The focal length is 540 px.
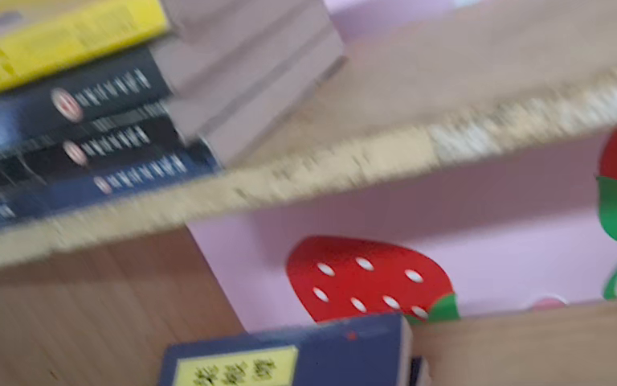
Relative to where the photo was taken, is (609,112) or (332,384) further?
(332,384)

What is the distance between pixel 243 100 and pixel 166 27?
0.129ft

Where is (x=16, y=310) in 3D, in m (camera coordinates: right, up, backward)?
(-0.162, -0.067, -0.350)

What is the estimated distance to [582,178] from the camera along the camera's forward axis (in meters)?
0.412

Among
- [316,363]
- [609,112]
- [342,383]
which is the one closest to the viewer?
[609,112]

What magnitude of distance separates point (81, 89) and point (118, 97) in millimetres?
13

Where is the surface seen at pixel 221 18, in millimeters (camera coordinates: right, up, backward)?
(-27, 55, -215)

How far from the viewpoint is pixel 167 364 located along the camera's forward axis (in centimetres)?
41.8

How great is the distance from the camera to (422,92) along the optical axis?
0.196 m

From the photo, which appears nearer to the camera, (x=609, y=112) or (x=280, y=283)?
(x=609, y=112)

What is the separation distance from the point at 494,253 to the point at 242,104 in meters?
0.327

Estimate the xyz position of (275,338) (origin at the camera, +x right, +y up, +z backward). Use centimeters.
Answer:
(-2.1, -9.9, -39.4)

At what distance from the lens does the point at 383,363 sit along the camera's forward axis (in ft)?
1.111

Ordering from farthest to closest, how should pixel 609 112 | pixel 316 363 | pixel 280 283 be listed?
pixel 280 283 > pixel 316 363 > pixel 609 112

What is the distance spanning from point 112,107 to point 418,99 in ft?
0.322

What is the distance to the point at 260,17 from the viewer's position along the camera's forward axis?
0.791 ft

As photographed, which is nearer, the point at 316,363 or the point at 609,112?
the point at 609,112

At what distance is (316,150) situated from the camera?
0.603 ft

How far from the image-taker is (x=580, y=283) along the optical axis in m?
0.444

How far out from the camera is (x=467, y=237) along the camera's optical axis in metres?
0.476

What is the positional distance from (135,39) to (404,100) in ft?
0.278

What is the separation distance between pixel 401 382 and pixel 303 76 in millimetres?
181

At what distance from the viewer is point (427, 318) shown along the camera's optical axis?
1.739 feet
